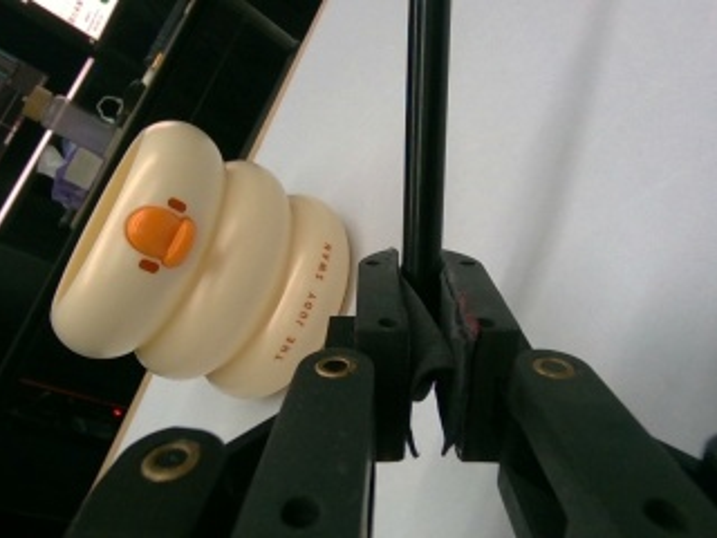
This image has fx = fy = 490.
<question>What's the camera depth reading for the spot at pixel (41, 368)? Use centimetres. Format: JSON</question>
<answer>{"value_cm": 159.2}</answer>
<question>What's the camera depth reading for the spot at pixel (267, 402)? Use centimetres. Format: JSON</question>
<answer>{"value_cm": 23.4}</answer>
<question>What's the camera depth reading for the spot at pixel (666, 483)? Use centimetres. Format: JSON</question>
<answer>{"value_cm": 5.0}</answer>
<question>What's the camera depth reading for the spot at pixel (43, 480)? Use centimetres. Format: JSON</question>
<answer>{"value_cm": 124.0}</answer>
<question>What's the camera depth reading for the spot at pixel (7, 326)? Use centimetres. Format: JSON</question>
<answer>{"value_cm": 155.8}</answer>
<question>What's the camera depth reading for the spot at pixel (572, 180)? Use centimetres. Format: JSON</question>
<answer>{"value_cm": 14.7}</answer>
